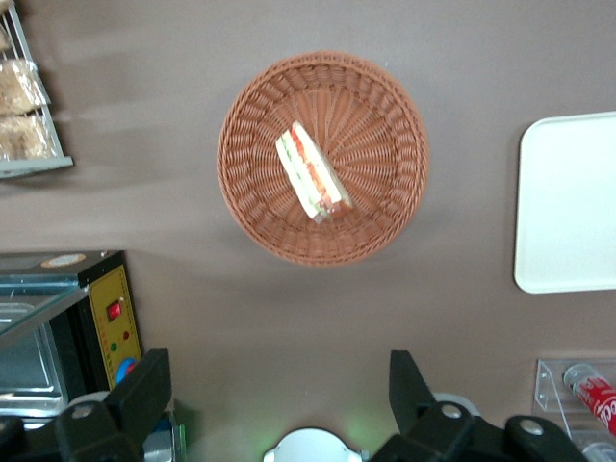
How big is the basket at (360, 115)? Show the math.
Physical span ~ 29.3 cm
Opposite edges: (322, 52), (322, 266)
Span in pixels = 266 - 52 = 214 px
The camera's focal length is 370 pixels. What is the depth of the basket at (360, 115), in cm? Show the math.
Distance from the camera = focal length * physical span / span in pixels = 370 * 29.3 / 214 = 50.7 cm
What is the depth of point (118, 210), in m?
0.623
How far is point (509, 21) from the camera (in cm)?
50.0
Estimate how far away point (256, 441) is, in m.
0.728
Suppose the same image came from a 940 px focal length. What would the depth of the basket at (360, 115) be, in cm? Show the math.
Distance from the camera = focal length * physical span / span in pixels = 940 * 29.3 / 214 = 128.7 cm
